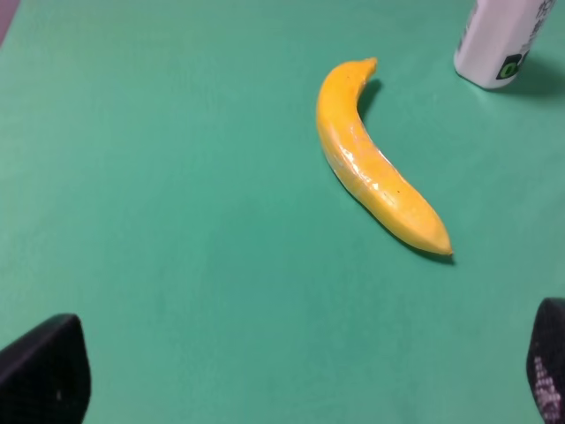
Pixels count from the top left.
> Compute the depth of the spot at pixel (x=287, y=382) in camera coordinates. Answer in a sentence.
From where the picture was taken, the spot at pixel (x=287, y=382) is about 35.7 cm away.
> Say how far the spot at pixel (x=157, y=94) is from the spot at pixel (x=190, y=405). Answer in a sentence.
The straight-line distance between the spot at pixel (x=157, y=94) and the spot at pixel (x=190, y=405) is 27.8 cm.
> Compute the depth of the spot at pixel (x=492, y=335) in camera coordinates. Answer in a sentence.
In this image, the depth of the spot at pixel (x=492, y=335) is roughly 37.5 cm.
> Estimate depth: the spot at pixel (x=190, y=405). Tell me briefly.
The spot at pixel (x=190, y=405) sits 34.9 cm from the camera.
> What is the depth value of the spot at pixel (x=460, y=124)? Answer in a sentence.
The camera is separated from the spot at pixel (x=460, y=124) by 47.8 cm.
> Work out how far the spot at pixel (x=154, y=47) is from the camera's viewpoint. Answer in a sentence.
The range from the camera to the spot at pixel (x=154, y=47) is 52.6 cm.
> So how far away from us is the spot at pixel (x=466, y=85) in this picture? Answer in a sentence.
The spot at pixel (x=466, y=85) appears at a camera distance of 50.4 cm.
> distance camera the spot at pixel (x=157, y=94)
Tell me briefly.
The depth of the spot at pixel (x=157, y=94) is 49.3 cm.
